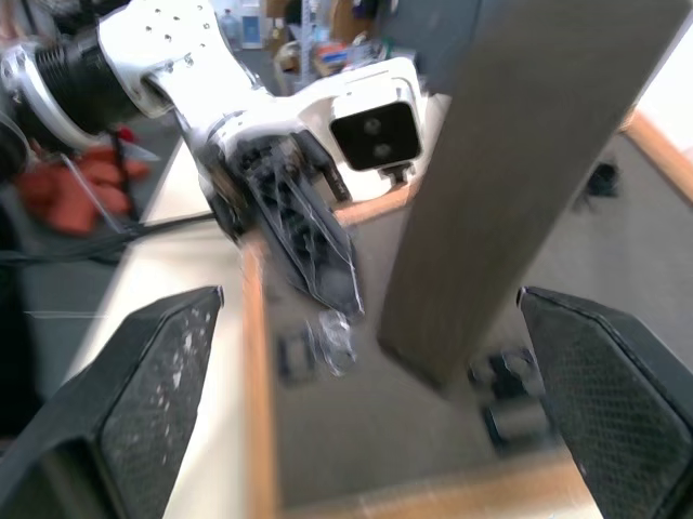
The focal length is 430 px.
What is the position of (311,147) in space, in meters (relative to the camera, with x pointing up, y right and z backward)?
(0.051, -0.014, -0.197)

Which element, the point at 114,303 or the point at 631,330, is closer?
the point at 631,330

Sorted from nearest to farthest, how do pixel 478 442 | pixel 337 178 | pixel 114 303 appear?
pixel 478 442 < pixel 337 178 < pixel 114 303

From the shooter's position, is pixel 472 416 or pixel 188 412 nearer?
pixel 188 412

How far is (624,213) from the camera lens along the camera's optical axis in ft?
0.645

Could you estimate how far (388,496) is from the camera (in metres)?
0.144

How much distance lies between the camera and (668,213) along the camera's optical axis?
19.2 cm

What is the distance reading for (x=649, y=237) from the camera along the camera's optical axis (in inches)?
7.35

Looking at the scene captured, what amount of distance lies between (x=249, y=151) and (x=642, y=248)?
0.179m

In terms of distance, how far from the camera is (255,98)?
0.228m

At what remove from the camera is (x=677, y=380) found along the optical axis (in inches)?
2.41

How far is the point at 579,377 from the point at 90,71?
0.921ft

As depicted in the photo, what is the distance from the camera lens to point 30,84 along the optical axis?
9.57 inches

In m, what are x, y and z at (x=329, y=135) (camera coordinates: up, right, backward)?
(0.060, -0.005, -0.208)

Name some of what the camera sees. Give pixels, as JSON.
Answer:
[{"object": "fold-out easel stand", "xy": [521, 162]}]

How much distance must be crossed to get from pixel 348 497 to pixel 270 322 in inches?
3.01

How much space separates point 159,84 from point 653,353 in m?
0.250

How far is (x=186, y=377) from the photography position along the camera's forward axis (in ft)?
0.255
